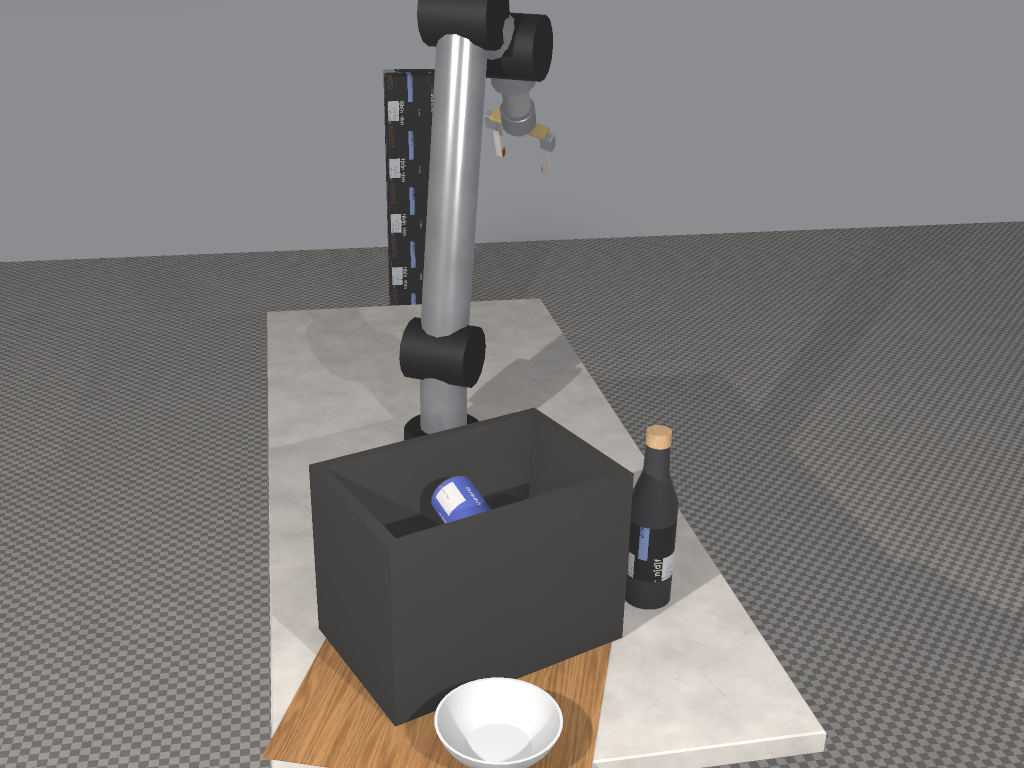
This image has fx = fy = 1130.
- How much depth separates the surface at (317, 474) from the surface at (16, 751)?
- Roughly 3.9ft.
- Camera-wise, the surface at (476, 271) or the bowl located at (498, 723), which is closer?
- The bowl located at (498, 723) is the nearer one.
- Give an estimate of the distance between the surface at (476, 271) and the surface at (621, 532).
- ~14.0ft
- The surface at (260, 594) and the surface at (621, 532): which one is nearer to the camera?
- Looks like the surface at (621, 532).
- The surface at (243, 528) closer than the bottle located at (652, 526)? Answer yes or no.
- no
